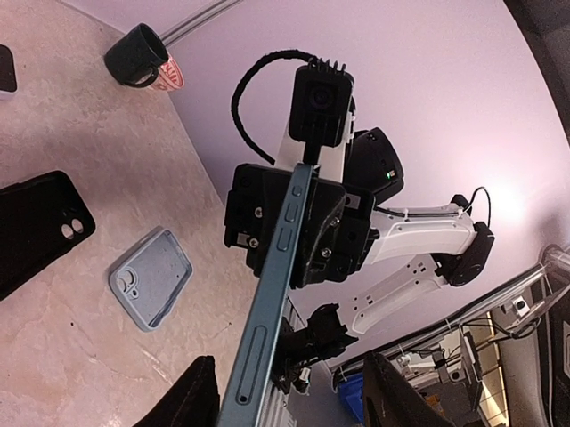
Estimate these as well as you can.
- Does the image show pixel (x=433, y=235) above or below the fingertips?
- Above.
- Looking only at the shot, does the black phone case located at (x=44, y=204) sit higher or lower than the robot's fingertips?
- Higher.
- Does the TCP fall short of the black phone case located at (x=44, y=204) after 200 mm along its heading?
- Nope.
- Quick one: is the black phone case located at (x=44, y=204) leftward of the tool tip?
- Yep.
